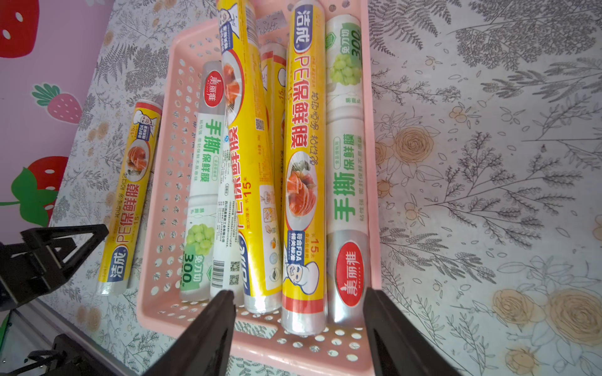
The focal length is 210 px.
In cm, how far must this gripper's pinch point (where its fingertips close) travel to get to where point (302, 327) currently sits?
10.1

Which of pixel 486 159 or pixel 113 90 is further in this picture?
pixel 113 90

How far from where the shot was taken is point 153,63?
1.457 feet

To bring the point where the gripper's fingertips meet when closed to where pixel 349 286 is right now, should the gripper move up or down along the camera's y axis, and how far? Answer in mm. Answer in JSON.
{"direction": "down", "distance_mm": 35}

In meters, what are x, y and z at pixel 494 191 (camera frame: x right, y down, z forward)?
(0.188, 0.006, 0.201)

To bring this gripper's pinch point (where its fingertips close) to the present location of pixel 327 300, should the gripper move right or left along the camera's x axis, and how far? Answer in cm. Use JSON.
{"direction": "right", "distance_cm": 2.6}

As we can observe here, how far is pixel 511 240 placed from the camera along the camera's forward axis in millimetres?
191

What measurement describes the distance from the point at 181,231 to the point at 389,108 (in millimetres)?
301

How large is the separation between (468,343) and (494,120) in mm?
199

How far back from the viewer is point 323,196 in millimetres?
198

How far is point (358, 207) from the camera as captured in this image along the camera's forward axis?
20.0 centimetres

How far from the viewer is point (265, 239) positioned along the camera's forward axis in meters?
0.199

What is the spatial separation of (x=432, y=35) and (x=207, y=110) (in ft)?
0.963

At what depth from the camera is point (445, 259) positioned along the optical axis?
0.677 feet

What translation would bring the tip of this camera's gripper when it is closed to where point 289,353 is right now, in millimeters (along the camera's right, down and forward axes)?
(-7, 77, 75)

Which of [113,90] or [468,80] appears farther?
[113,90]

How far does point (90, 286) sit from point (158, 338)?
0.659ft

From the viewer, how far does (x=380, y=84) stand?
0.849ft

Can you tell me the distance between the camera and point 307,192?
0.191m

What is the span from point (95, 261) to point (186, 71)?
384 millimetres

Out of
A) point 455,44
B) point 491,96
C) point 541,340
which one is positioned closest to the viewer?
point 541,340

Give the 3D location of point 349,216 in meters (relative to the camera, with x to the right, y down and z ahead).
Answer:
(0.050, 0.028, 0.199)

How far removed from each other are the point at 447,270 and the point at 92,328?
561mm

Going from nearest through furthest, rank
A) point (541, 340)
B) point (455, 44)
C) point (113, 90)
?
point (541, 340) < point (455, 44) < point (113, 90)

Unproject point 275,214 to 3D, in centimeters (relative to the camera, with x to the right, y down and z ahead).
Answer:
(-2.1, 2.7, 20.8)

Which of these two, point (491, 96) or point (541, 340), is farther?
point (491, 96)

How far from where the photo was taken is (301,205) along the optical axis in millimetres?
190
